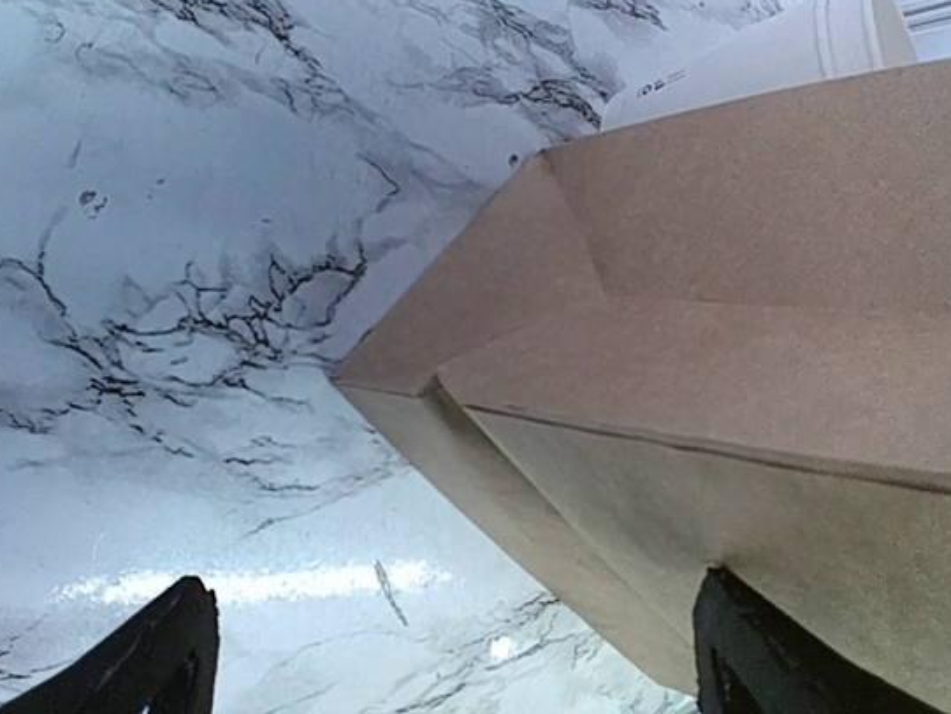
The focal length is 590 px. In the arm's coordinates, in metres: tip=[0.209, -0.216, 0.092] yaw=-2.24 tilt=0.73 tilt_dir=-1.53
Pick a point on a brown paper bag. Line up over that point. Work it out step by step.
Brown paper bag: pixel (811, 428)
Going straight down, the gripper lands at: (289, 493)
Offset right in the image ≈ 0.026 m
Offset up in the image ≈ 0.035 m
Image right, in the arm's axes = (cos(yaw), sin(yaw)) = (cos(-2.24), sin(-2.24)) = (-0.620, -0.784)
Image up, in the arm's axes = (-sin(yaw), cos(yaw)) = (0.784, -0.620)
Move = offset right × image right + offset up × image up = 0.026 × (-0.620, -0.784) + 0.035 × (0.784, -0.620) = (0.011, -0.042) m
New position = tip + move = (0.209, -0.216) + (0.011, -0.042) = (0.220, -0.258) m
Length of the move = √(0.011² + (-0.042)²) = 0.043 m
Lined up already (within 0.02 m)? 0.043 ≥ 0.02, so no
